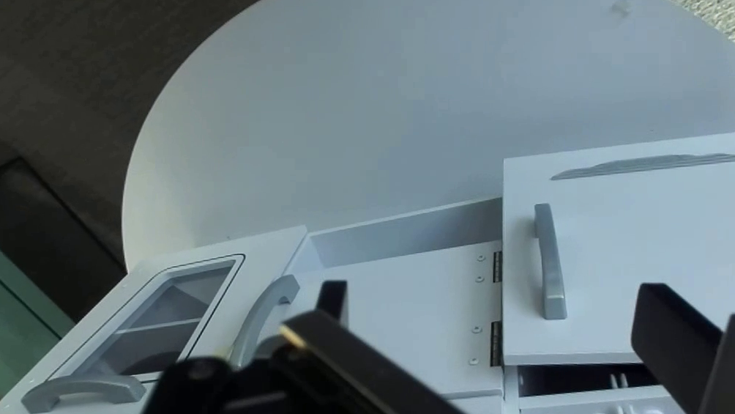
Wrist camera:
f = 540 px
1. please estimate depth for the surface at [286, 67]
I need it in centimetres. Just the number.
64.7
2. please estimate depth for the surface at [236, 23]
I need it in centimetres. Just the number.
65.0
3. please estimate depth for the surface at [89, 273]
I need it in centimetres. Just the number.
202.7
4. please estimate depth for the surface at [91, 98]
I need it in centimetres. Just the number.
166.2
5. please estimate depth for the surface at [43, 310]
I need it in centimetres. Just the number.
179.6
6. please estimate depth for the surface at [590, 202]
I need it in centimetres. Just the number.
46.5
